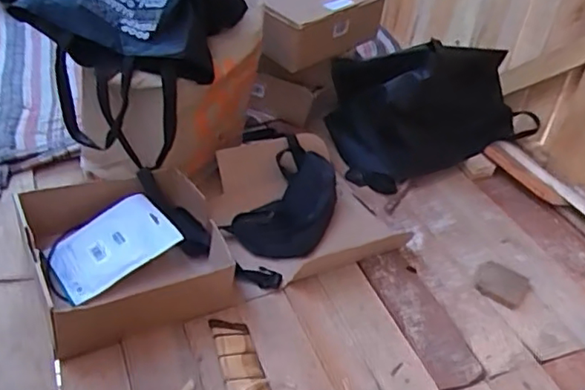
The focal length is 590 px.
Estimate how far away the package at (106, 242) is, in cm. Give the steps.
Edge pixels: (52, 287), (164, 215)
True size ≈ 21.2 cm
Apparent size = √((164 - 52)² + (287 - 215)²) = 133 px
Depth = focal length × true size / apparent size = 590 × 21.2 / 133 = 94.0 cm
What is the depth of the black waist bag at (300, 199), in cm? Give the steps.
Edge pixels: (325, 157), (255, 255)
True size ≈ 21.8 cm
Apparent size = √((325 - 255)² + (255 - 157)²) = 120 px
Depth = focal length × true size / apparent size = 590 × 21.8 / 120 = 107.2 cm
